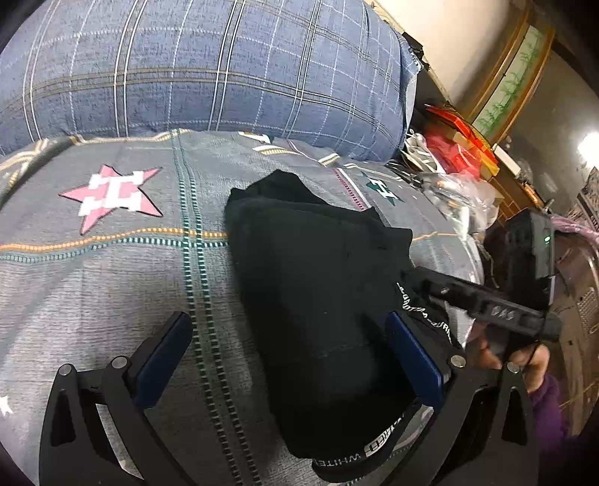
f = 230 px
The difference in camera distance, pixel x=279, y=187 minus pixel x=189, y=413, is 104 millimeters.
A straight line from pixel x=152, y=80 to pixel x=173, y=404 would be 359 millimeters long.
The 3D distance between pixel x=147, y=216 and pixel x=279, y=187 comes to 110 millimeters.
Pixel x=152, y=80 appears at a camera distance of 215 millimeters.
Out of pixel x=364, y=111 and pixel x=118, y=159, closest to the camera is pixel x=118, y=159.
Of pixel x=173, y=404 and pixel x=147, y=216, the shallower in depth is pixel x=173, y=404.
